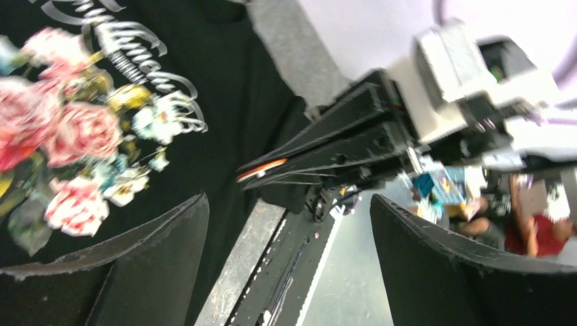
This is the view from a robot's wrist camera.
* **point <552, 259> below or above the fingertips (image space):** below
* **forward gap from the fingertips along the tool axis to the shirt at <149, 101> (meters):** 0.205
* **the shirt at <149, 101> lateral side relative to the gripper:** left
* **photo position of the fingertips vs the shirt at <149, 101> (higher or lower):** lower
